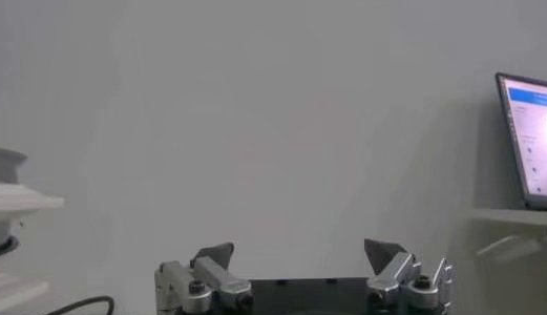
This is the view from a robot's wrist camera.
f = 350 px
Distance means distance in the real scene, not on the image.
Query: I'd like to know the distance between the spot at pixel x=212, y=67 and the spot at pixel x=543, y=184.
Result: 55.1 cm
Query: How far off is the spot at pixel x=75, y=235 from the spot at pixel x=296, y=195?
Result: 34.2 cm
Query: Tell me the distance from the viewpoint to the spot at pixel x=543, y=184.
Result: 51.1 cm
